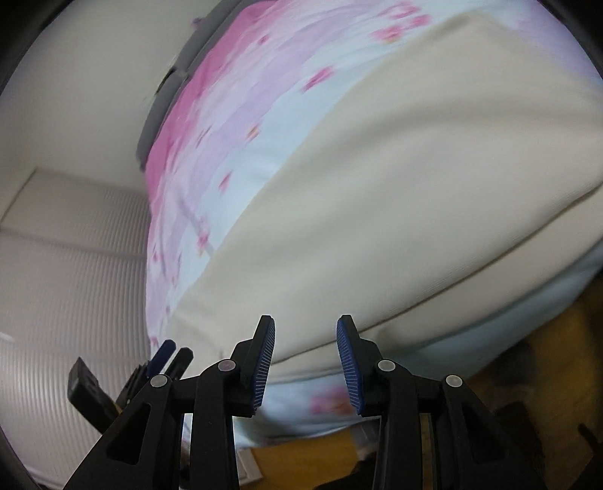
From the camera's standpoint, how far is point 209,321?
36.9 centimetres

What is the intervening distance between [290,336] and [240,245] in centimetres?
15.4

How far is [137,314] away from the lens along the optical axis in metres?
1.363

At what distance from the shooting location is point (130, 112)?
1.394m

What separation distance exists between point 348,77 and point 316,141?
124 mm

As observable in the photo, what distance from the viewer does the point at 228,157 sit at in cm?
44.3

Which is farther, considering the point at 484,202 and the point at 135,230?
the point at 135,230

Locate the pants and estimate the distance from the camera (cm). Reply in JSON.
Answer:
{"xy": [396, 196], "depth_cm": 17.2}

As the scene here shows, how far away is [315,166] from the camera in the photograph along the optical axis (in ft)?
0.786

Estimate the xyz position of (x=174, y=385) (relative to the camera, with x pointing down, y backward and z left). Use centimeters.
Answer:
(4.8, -6.7, 4.8)

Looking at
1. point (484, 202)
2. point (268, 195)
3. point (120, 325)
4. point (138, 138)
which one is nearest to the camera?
point (484, 202)

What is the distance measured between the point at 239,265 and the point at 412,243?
0.760 ft

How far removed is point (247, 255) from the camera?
0.303 metres

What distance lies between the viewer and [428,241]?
0.472 ft

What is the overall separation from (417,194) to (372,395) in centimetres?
14.9

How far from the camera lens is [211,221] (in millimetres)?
459

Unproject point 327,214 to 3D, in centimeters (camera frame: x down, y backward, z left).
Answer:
(-4.1, -22.1, -2.3)

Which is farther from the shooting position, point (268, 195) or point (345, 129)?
point (268, 195)
